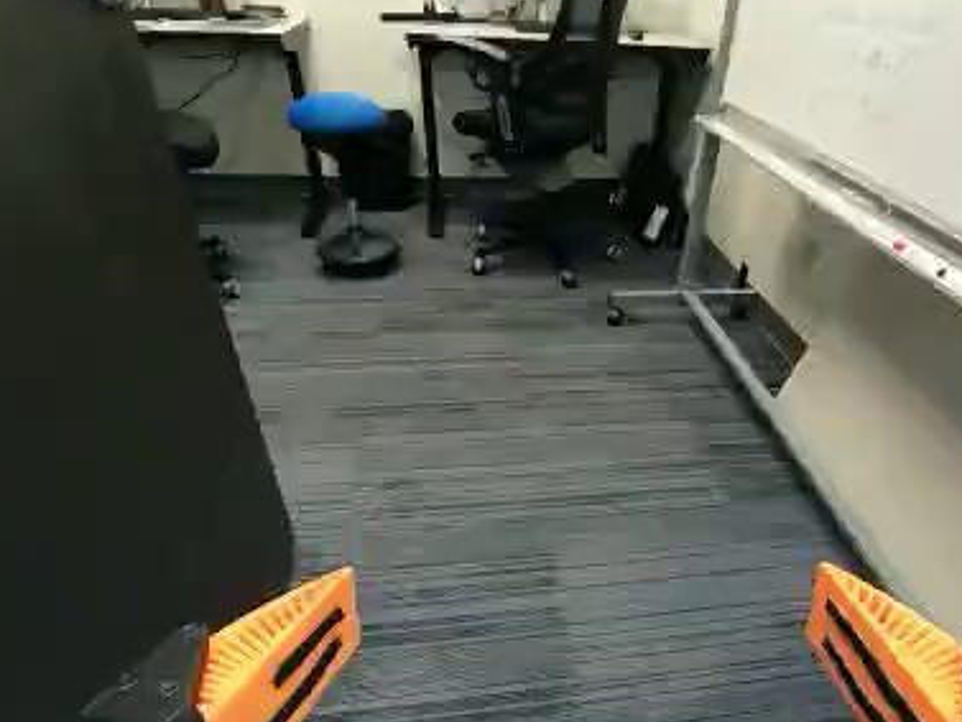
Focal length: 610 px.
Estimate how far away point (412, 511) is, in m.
1.401
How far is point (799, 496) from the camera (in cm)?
150.0
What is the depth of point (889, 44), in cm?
108.0
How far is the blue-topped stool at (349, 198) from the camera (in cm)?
207.9
